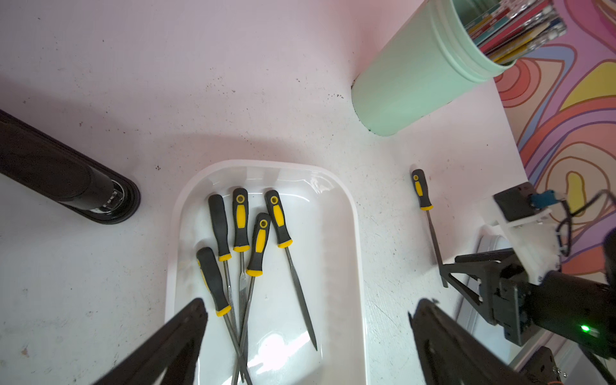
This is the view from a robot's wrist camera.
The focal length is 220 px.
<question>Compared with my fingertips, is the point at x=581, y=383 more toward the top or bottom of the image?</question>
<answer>bottom</answer>
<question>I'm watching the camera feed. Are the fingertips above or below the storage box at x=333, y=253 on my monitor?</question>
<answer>below</answer>
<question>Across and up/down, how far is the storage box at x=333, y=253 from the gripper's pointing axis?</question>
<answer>0.028 metres to the right / 0.088 metres down</answer>
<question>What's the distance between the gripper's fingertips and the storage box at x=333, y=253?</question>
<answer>roughly 0.159 metres</answer>
